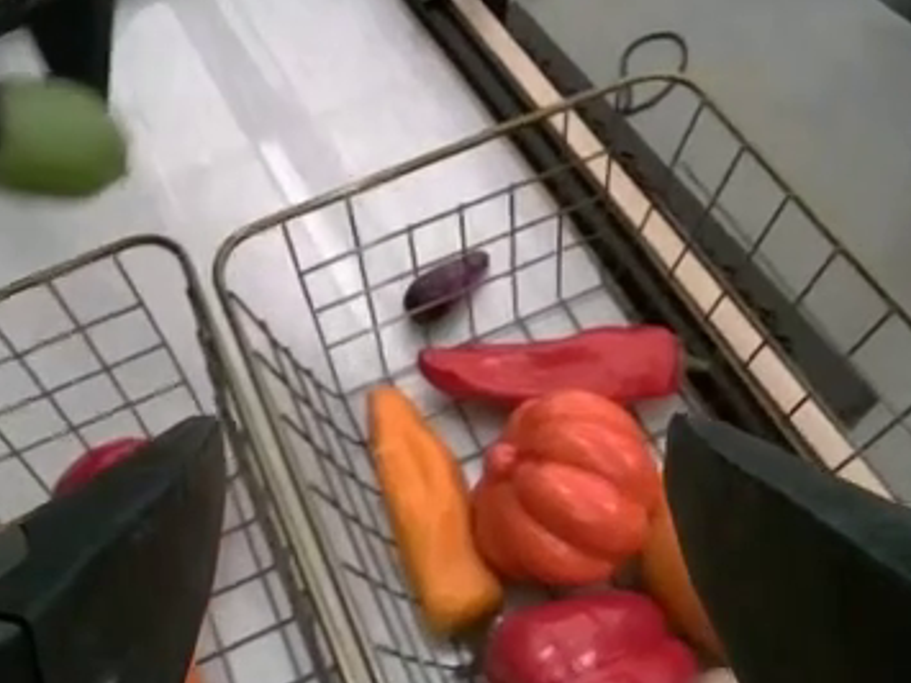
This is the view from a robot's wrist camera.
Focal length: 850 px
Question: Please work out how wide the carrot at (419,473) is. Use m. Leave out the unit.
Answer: 0.034

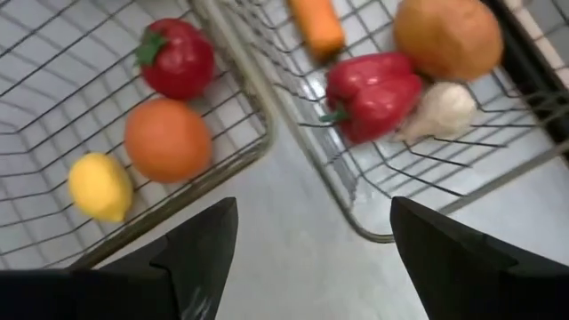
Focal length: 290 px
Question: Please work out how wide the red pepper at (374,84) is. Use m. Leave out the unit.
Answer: 0.076

